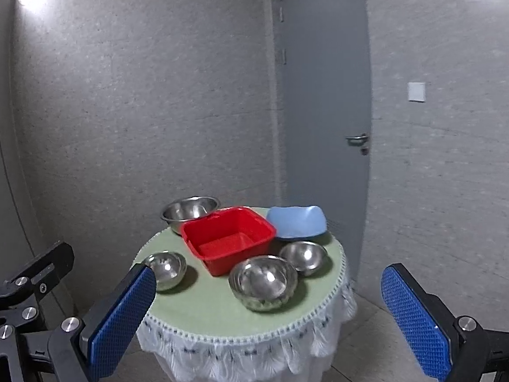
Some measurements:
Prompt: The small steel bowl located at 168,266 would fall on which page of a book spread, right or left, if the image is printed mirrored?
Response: Right

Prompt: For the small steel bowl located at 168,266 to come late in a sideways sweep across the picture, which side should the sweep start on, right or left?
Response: Right

